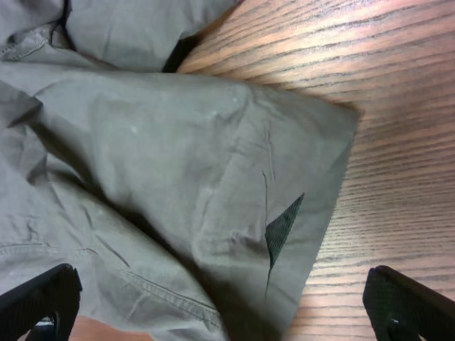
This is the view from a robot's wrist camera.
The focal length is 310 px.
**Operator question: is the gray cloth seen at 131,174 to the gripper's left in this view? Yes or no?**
Yes

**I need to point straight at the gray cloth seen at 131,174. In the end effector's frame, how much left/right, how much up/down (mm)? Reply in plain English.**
It's 77 mm to the left and 40 mm down.

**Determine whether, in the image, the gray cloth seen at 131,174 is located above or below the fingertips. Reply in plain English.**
The gray cloth seen at 131,174 appears above the fingertips in the image.

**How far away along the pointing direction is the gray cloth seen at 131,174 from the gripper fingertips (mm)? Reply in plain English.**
About 159 mm along the axis.

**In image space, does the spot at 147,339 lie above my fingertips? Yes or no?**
No.

